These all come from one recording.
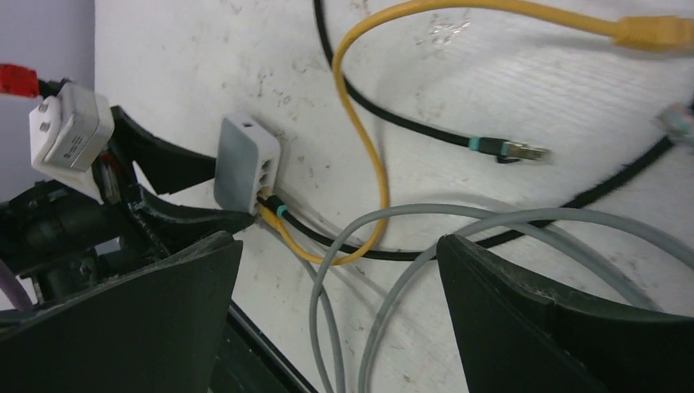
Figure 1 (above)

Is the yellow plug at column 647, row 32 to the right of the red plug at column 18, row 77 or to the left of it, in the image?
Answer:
right
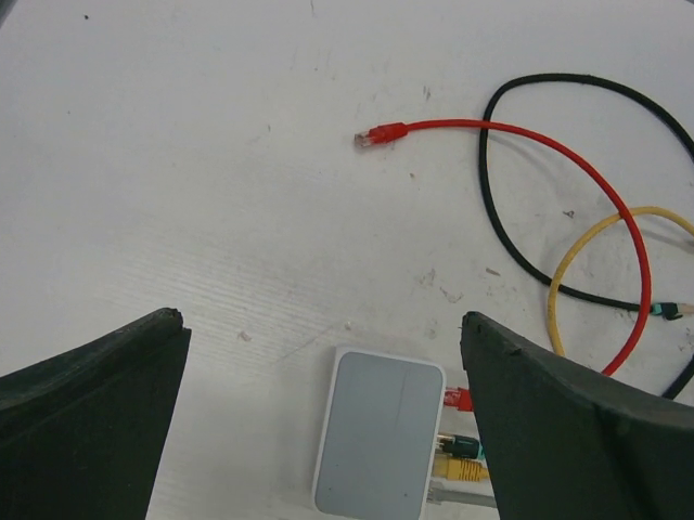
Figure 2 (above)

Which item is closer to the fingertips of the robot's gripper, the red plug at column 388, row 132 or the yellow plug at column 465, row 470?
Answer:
yellow plug
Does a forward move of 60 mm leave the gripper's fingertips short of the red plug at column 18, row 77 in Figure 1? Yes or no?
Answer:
yes
